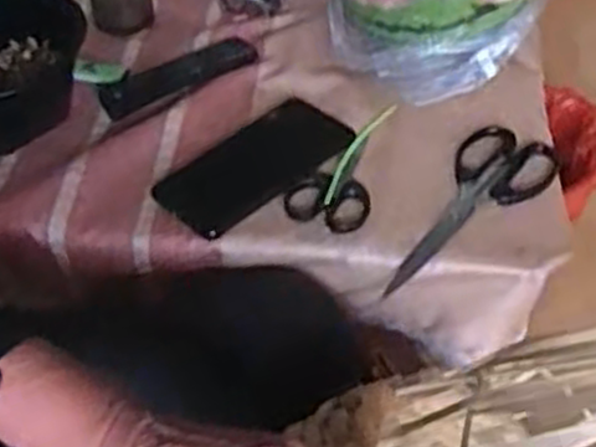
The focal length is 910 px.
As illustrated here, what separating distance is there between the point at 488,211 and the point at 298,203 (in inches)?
5.63

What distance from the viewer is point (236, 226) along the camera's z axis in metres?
0.681

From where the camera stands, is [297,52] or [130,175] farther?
[297,52]

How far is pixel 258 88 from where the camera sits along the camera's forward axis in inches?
31.63

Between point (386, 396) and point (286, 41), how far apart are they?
416 mm

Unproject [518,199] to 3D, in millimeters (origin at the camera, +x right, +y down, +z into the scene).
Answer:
(167, -18, 699)

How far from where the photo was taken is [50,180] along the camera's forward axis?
2.350 feet

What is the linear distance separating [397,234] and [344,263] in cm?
4.6

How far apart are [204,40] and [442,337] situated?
1.158 feet

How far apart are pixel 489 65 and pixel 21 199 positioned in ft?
1.256

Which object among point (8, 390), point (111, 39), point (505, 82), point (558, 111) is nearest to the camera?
point (8, 390)

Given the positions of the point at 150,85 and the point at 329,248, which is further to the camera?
the point at 150,85

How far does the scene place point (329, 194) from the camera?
0.699 metres

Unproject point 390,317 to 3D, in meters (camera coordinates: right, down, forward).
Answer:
(0.073, 0.074, 0.720)

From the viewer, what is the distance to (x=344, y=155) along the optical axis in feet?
2.377

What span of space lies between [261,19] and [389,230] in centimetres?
29.8

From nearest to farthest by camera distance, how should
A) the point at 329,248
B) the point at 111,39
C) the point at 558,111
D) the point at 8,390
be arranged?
the point at 8,390, the point at 329,248, the point at 111,39, the point at 558,111

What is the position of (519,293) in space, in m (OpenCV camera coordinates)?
(0.160, 0.051, 0.665)

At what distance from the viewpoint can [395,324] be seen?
72.1cm

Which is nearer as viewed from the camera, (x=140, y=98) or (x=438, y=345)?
(x=438, y=345)

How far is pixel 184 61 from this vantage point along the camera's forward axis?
800 millimetres

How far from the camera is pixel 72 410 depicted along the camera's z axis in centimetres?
41.8

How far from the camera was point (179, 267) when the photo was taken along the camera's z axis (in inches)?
26.80
